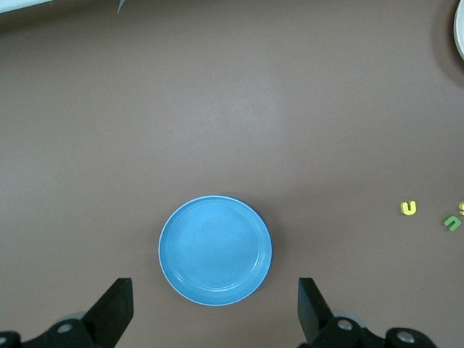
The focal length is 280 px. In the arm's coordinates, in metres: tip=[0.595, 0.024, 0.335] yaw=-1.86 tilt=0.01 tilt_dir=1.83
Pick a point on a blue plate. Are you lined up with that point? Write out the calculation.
Blue plate: pixel (214, 249)
Spot straight below the gripper: (231, 193)
Offset right in the picture: about -0.030 m
Offset up in the picture: about -0.101 m
Picture right, in the arm's axes = (cos(yaw), sin(yaw)) = (cos(-1.86), sin(-1.86)) = (-0.285, -0.958)
Picture up, in the arm's axes = (-sin(yaw), cos(yaw)) = (0.958, -0.285)
Move = offset right * picture right + offset up * picture up = -0.030 * (-0.285, -0.958) + (-0.101) * (0.958, -0.285) = (-0.088, 0.058) m
New position = tip + move = (0.595, 0.024) + (-0.088, 0.058) = (0.507, 0.082) m
Length of the move = sqrt((-0.088)^2 + 0.058^2) = 0.105 m
Lined up (within 0.02 m)? 0.105 >= 0.02, so no
